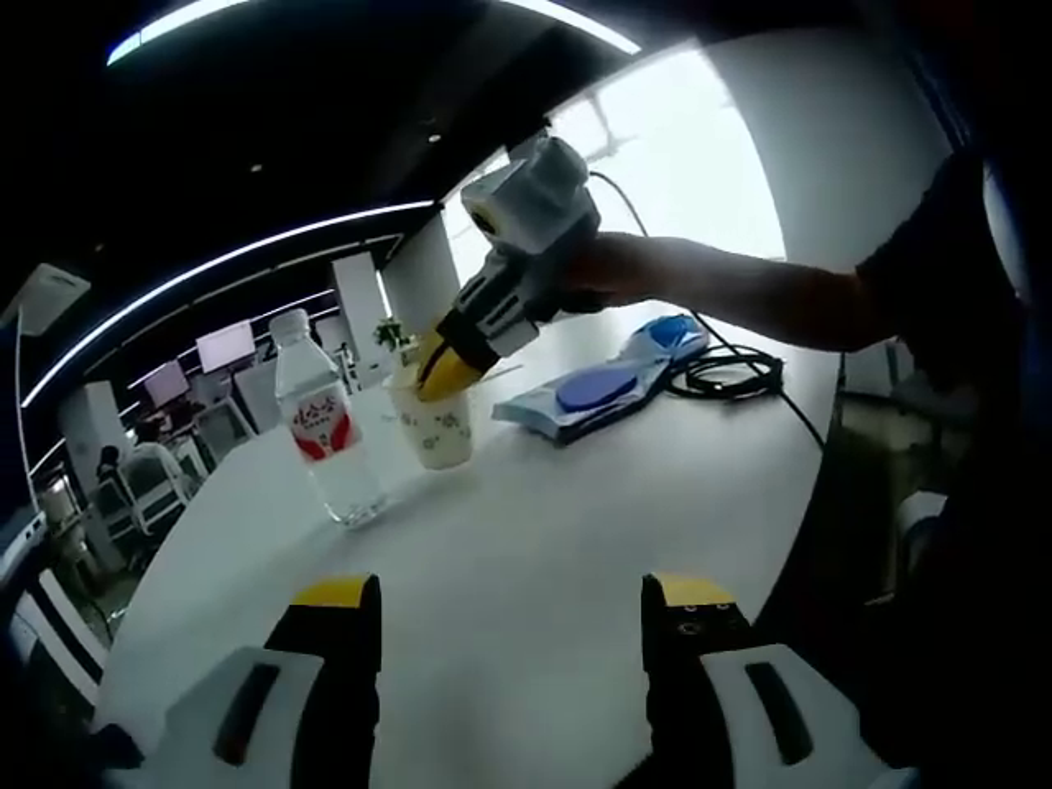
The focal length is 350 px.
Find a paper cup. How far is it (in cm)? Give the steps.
Pixel: (436, 428)
Opposite edges: (403, 427), (468, 402)
Size in the image = sqrt((468 - 403)^2 + (427 - 402)^2) = 70 px
Actual size ≈ 5.8 cm
Distance = focal length * actual size / size in the image = 350 * 5.8 / 70 = 29.0 cm
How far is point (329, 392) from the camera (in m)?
0.22
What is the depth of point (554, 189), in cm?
17.6
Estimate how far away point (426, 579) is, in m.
0.18
